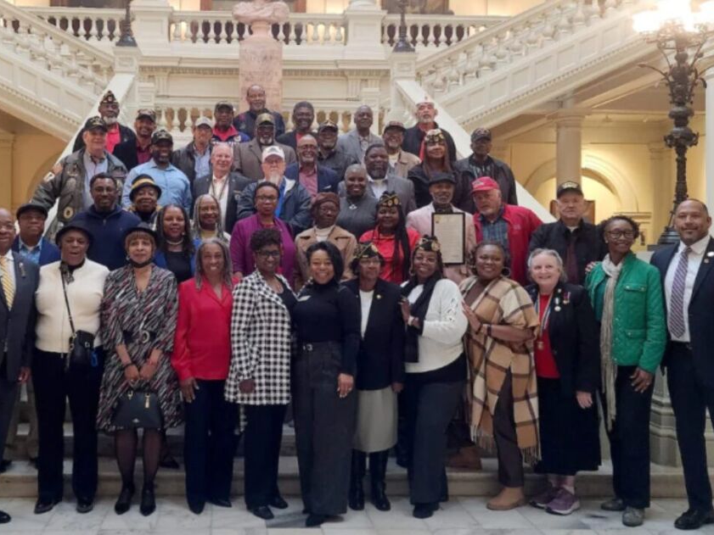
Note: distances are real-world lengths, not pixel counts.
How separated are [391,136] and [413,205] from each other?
122cm

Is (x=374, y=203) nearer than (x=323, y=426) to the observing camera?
No

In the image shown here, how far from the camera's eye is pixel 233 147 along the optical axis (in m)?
8.21

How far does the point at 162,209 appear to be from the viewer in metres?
5.91

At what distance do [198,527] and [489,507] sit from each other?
6.75 ft

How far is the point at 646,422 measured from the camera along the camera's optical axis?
5.64m

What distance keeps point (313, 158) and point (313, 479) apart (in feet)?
10.8

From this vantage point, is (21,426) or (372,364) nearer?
(372,364)

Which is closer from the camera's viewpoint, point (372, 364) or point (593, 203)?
point (372, 364)

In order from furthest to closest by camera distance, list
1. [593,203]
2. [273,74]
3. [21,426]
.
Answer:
[593,203] > [273,74] > [21,426]

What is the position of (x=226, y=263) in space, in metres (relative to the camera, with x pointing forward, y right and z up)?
(5.57, -0.90, 0.03)

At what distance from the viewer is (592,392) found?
567 cm

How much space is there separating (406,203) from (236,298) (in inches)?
94.6

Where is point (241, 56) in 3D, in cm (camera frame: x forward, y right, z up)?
(1412, -201, 368)

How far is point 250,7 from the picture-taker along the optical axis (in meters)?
14.1

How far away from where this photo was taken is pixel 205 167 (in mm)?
8147

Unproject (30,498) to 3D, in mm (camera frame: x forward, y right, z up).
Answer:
(5821, -2363, -1676)

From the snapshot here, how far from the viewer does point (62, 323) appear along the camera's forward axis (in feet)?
17.6

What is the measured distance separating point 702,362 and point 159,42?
12.8m

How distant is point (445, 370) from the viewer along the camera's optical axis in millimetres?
5629

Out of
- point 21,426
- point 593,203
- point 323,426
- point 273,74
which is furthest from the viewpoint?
point 593,203

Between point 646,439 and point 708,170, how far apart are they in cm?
797

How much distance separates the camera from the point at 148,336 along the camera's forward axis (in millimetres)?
5384
